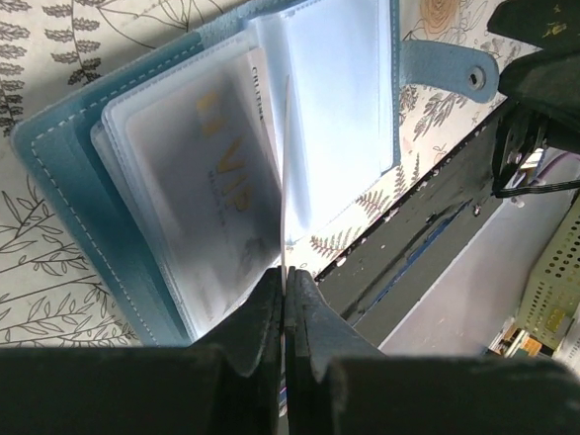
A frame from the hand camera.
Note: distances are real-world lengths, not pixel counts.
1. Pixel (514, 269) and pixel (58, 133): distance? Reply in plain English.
Between pixel (514, 269) and pixel (58, 133), the distance is 64.5 centimetres.
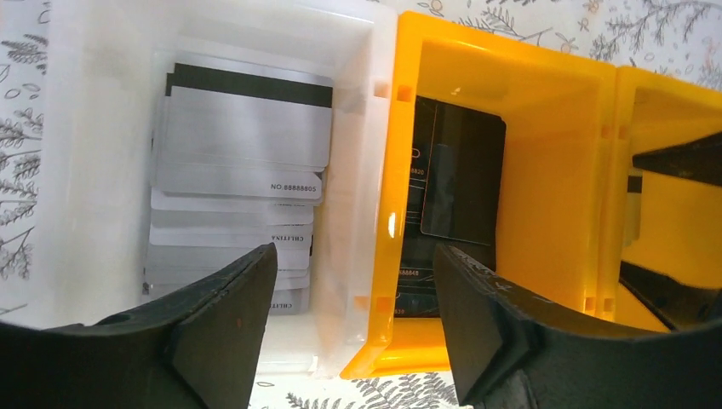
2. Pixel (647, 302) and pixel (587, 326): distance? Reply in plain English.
Between pixel (647, 302) and pixel (587, 326), the distance is 15.0 centimetres.
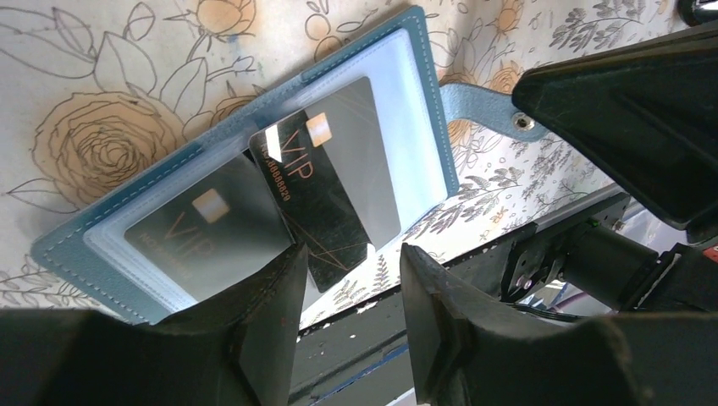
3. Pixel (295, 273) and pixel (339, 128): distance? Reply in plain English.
Between pixel (295, 273) and pixel (339, 128), the distance is 5.9 centimetres.
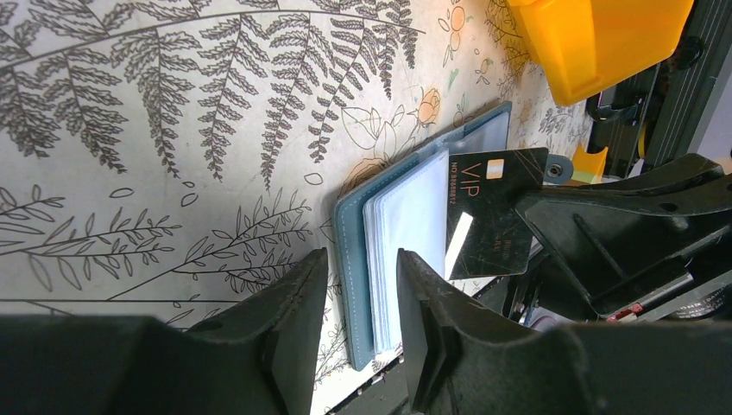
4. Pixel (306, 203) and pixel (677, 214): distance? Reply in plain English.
Between pixel (306, 203) and pixel (677, 214), the distance is 19.0 centimetres.
